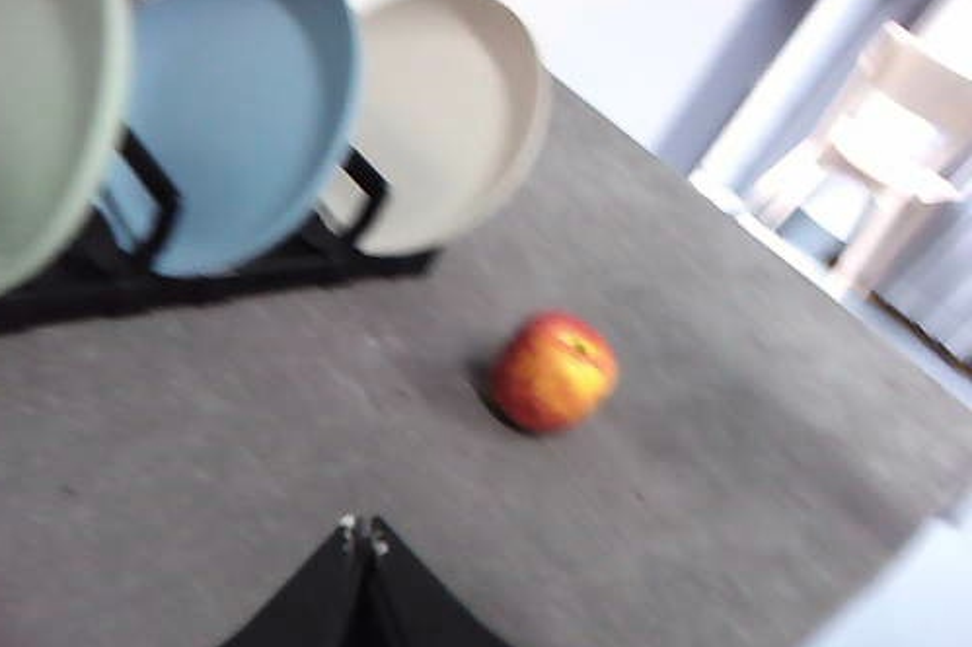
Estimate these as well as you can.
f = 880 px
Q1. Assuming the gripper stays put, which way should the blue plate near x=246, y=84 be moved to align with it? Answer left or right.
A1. Right.

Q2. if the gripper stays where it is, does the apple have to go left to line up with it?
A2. Yes.

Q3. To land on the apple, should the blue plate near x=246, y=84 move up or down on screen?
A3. Down.

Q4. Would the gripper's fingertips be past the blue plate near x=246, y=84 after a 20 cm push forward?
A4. No.

